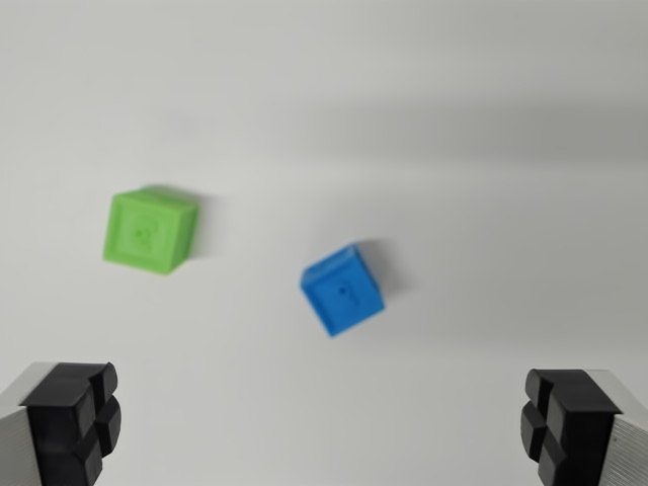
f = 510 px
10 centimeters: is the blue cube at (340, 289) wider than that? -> no
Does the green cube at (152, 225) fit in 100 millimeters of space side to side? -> yes
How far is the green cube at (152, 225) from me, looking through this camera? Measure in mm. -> 416 millimeters
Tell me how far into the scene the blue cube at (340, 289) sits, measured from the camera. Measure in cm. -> 42.0 centimeters
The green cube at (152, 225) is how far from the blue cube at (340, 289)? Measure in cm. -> 16.1 centimeters
